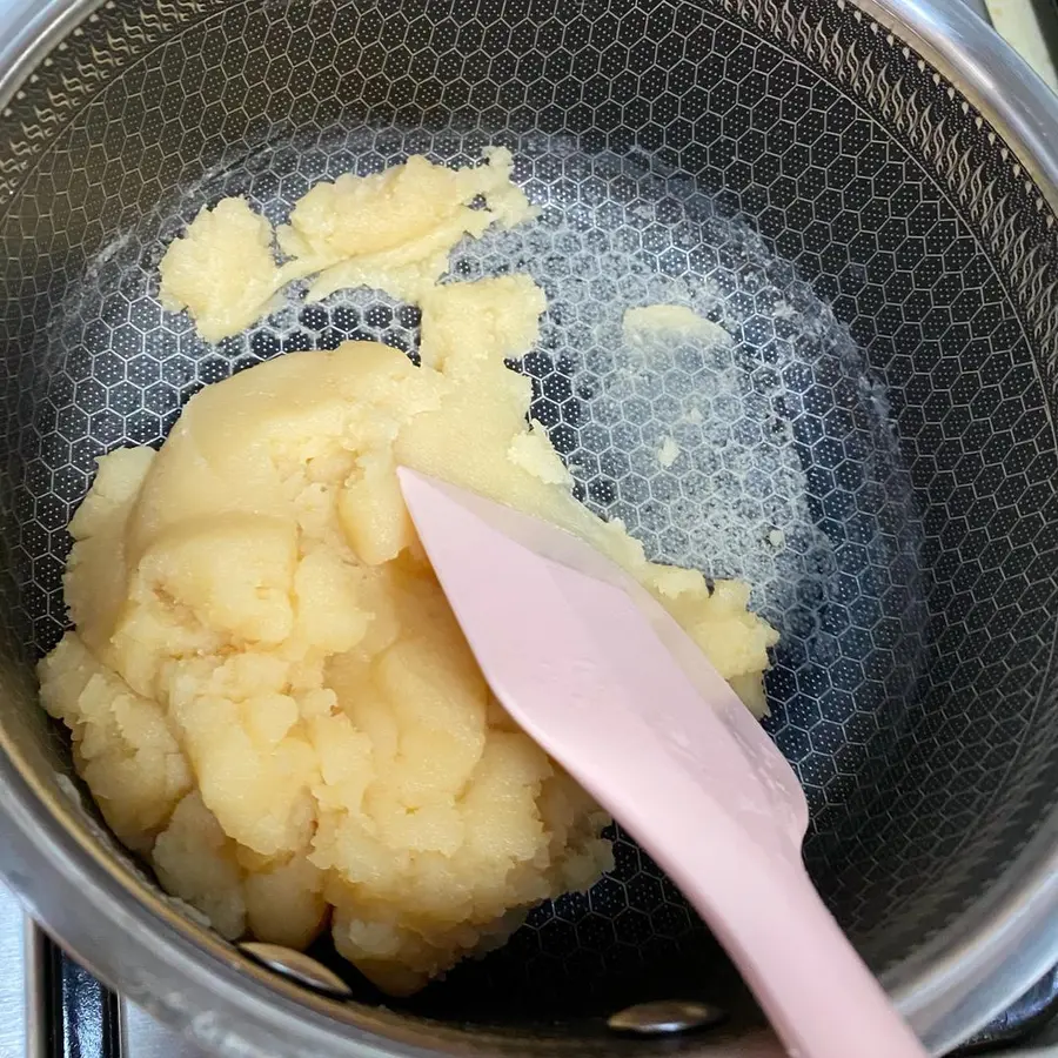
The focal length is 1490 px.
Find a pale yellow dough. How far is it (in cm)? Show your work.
Position in the image: (340, 645)
Edges: (334, 193), (340, 951)
Size in the image = sqrt((340 - 334)**2 + (951 - 193)**2) = 758 px
Actual size ~ 13.5 cm
Depth = focal length * actual size / size in the image = 1490 * 13.5 / 758 = 26.5 cm
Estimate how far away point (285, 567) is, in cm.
26.7
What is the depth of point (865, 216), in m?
0.310
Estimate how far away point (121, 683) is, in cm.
26.5
